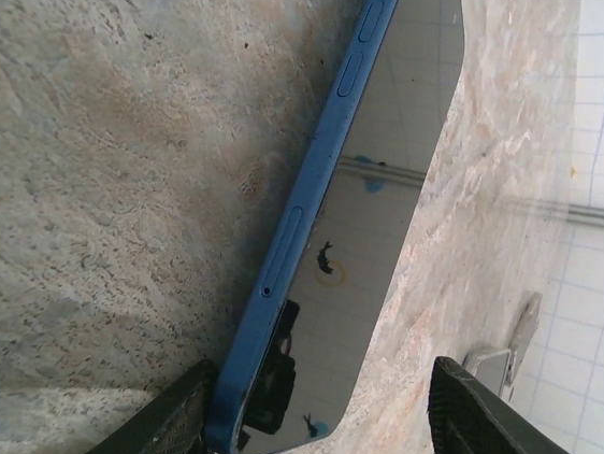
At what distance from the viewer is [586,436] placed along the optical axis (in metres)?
0.773

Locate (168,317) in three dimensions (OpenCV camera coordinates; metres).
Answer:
(-0.027, 0.018, 0.085)

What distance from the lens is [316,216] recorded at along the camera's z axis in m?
0.097

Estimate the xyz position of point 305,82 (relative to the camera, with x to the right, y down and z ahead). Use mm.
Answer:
(1, -36, 105)

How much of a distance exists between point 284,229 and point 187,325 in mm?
29

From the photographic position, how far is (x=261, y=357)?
87 mm

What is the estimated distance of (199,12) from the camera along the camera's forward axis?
77 mm

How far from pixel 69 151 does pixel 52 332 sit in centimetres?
2.9

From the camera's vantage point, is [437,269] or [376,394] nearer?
[376,394]

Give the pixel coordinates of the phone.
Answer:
(351, 224)

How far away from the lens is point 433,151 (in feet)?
0.556

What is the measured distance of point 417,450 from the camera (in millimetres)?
261

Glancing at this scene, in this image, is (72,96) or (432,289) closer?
(72,96)

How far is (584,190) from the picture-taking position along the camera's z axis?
0.826 metres

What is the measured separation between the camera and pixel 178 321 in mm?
87

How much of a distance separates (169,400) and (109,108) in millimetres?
50

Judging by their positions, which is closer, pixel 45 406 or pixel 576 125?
pixel 45 406
